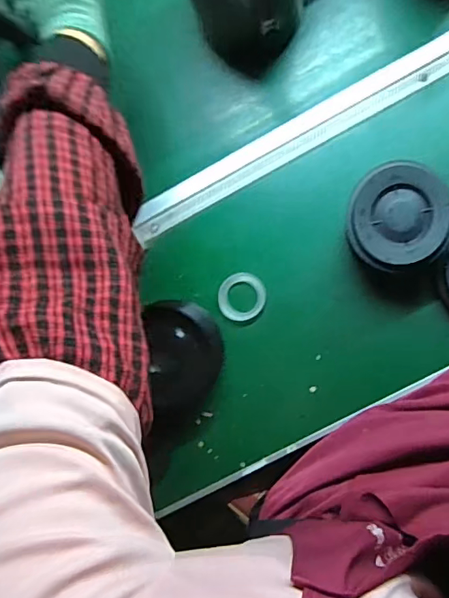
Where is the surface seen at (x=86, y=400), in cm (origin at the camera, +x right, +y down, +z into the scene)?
(-7.1, 5.7, 26.6)

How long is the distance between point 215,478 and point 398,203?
41.8 centimetres

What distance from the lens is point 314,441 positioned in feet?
1.973

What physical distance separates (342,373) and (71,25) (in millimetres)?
439

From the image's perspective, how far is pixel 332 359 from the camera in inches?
24.02

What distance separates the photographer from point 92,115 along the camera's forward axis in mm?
398

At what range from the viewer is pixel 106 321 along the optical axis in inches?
12.26

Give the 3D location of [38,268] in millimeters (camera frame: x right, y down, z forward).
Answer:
(-109, -14, 324)

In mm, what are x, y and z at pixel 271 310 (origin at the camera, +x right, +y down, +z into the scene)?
(64, 21, 628)

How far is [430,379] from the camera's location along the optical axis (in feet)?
1.826

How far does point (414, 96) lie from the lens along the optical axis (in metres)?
0.596

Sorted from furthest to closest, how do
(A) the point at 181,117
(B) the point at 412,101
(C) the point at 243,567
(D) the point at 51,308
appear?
(A) the point at 181,117 > (B) the point at 412,101 > (D) the point at 51,308 > (C) the point at 243,567

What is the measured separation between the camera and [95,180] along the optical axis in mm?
382

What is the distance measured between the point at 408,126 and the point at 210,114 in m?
0.248

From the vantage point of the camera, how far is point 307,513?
50.8 centimetres

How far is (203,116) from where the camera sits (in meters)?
0.672

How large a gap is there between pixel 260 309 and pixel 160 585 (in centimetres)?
44.1

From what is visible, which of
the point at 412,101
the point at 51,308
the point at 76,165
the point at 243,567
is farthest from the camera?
the point at 412,101

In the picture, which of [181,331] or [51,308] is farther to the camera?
[181,331]

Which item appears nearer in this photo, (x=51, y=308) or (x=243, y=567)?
(x=243, y=567)

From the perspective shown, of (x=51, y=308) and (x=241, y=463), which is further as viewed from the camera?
(x=241, y=463)

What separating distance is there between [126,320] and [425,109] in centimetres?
47.7

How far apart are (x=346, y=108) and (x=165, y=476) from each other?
516 mm
